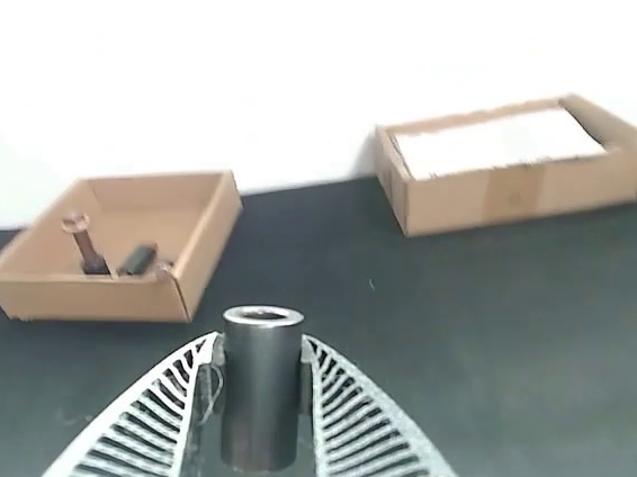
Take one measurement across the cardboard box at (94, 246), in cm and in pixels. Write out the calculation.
Real size ≈ 16.8 cm
Opposite edges: (6, 246), (224, 246)
Size in pixels = 224 - 6 = 218 px
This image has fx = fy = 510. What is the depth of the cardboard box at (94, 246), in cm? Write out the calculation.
Depth = focal length * real size / size in pixels = 510 * 16.8 / 218 = 39.3 cm
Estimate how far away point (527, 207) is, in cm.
40.3
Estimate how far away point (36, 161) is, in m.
0.48
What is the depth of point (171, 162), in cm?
49.0
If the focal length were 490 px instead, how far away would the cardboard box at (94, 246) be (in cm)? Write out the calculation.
Depth = focal length * real size / size in pixels = 490 * 16.8 / 218 = 37.8 cm
